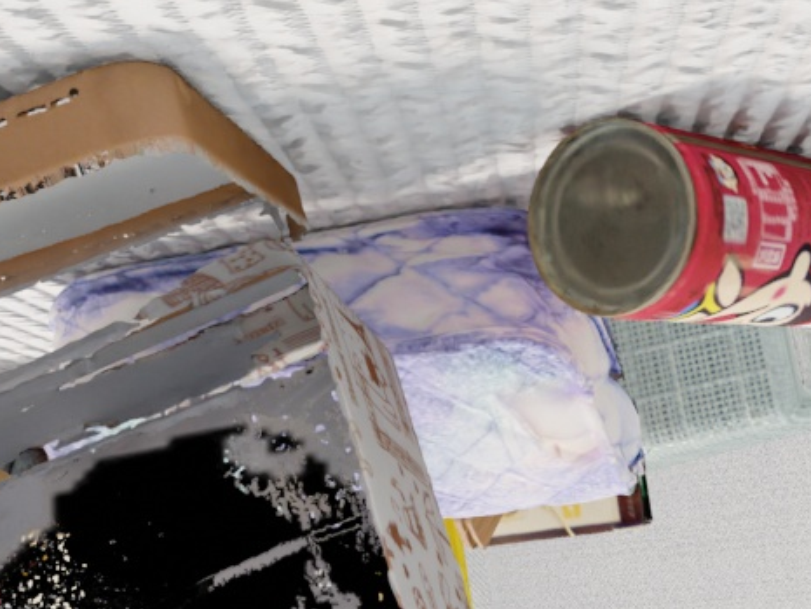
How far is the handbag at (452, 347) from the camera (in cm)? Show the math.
Edge pixels: (59, 343), (545, 286)
Physical span ≈ 17.2 cm
Span in pixels = sqrt((545 - 59)^2 + (343 - 286)^2) = 489 px
Focal length ≈ 1600 px
Distance = focal length * physical span / span in pixels = 1600 * 17.2 / 489 = 56.3 cm
